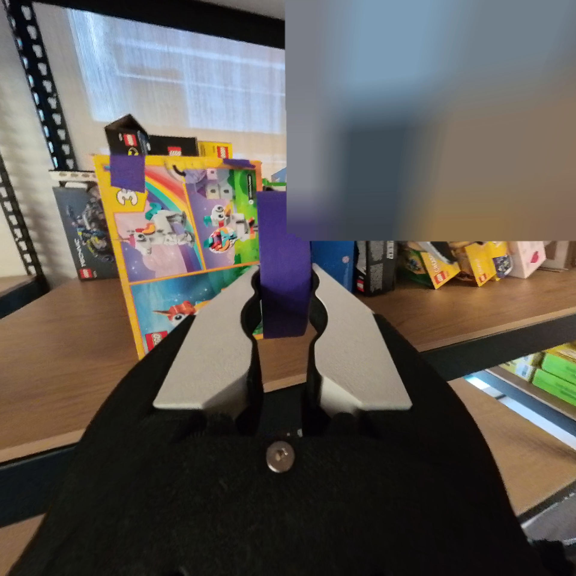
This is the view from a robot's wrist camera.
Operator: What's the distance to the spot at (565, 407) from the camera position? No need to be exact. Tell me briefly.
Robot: Depth: 82 cm.
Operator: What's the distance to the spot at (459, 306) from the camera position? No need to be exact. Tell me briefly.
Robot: Depth: 37 cm.
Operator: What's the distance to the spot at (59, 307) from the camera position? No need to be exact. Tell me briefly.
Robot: Depth: 39 cm.
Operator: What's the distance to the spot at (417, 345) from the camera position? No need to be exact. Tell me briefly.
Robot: Depth: 27 cm.
